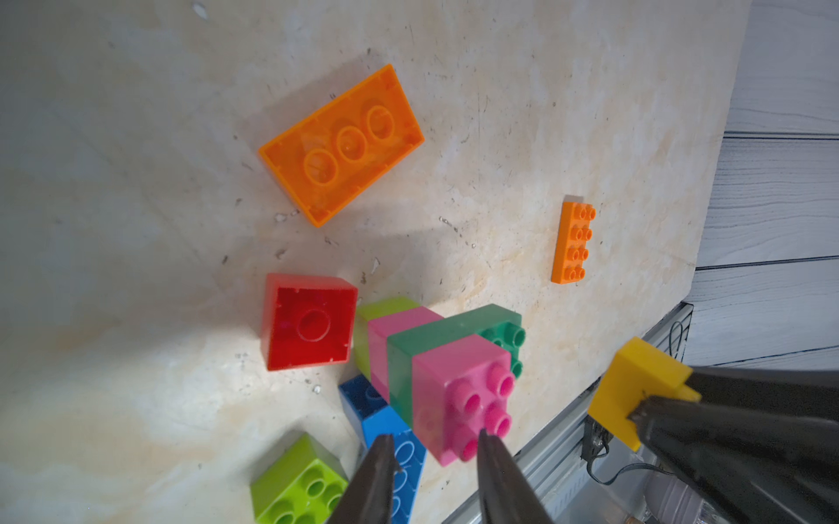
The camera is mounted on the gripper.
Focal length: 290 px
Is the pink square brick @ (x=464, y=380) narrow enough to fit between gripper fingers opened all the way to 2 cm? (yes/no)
No.

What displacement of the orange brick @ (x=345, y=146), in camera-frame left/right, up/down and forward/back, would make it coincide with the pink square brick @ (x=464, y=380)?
Right 4.5 cm, down 8.0 cm and back 2.8 cm.

